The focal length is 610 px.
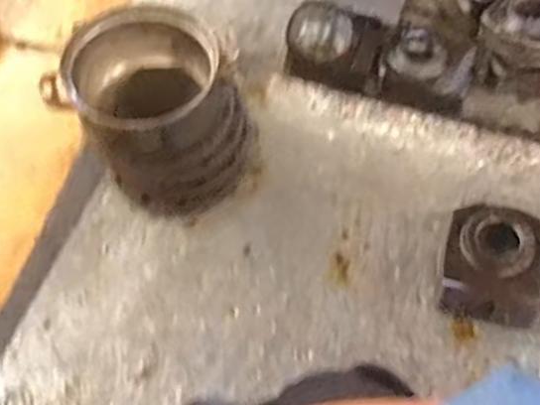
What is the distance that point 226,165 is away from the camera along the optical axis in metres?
1.098

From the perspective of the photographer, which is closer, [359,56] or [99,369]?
[99,369]

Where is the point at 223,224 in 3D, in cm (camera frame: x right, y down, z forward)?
(-8.7, 4.2, 115.5)

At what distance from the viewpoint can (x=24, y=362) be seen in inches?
40.47

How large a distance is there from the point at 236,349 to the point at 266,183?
0.323 metres

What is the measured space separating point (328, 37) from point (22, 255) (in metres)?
0.777

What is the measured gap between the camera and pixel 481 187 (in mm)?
1162

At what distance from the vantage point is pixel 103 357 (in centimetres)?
102.0

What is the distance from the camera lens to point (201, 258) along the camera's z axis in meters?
1.121

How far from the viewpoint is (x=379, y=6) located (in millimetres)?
1306

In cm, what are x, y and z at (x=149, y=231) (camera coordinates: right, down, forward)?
(-22.3, 5.4, 113.9)

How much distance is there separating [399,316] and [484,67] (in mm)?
596

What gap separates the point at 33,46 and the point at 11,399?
832 millimetres

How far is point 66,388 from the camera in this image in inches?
39.03

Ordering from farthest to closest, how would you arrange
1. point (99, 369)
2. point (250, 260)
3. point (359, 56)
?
point (359, 56), point (250, 260), point (99, 369)

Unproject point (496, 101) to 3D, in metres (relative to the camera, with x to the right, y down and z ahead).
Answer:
(0.471, -0.209, 1.266)

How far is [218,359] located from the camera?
102.7cm

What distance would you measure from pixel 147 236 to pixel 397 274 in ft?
1.515

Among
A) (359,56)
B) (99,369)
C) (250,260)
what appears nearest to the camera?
(99,369)

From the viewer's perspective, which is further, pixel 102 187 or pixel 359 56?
pixel 359 56

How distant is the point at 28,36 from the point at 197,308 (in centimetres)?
82.0

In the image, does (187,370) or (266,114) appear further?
(266,114)

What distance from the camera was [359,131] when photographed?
1204mm
